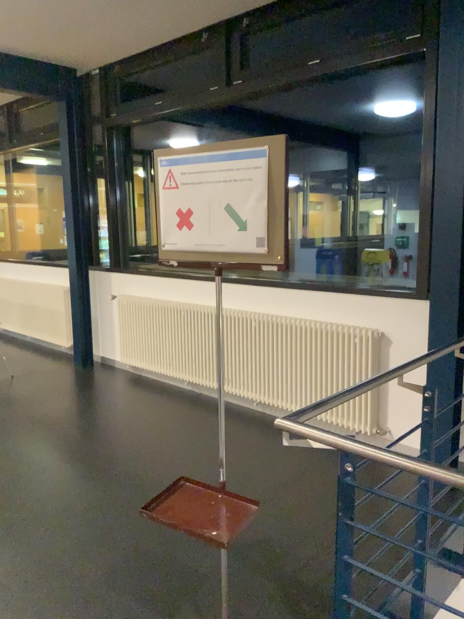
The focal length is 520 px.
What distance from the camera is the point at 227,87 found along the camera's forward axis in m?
4.35

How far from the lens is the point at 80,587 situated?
225 cm

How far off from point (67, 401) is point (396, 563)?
10.6ft

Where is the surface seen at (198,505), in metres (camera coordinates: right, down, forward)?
(-0.11, 0.66, 1.67)

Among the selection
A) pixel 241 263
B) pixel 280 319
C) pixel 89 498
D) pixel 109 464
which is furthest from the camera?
pixel 280 319

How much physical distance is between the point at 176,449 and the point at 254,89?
2.86m

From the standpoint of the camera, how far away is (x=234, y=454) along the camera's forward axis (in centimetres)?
353

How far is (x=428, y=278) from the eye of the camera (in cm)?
331

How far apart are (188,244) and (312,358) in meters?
2.41

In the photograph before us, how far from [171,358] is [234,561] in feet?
8.90

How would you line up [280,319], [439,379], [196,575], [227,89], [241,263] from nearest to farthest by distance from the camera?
[241,263] → [439,379] → [196,575] → [280,319] → [227,89]

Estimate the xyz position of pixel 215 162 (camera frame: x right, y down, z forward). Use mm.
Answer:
(-48, -424, 1558)

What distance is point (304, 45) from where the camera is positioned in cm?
439

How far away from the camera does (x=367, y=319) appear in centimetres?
361

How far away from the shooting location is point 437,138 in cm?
293

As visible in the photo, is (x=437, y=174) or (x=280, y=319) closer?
(x=437, y=174)

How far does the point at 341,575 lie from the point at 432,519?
733mm

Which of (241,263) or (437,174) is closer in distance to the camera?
(241,263)

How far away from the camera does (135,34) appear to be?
439cm

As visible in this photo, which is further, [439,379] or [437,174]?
[437,174]

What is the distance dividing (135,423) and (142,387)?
0.88 metres

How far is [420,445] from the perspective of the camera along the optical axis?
2104 mm

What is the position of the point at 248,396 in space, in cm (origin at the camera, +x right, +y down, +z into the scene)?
(15, 79, 435)
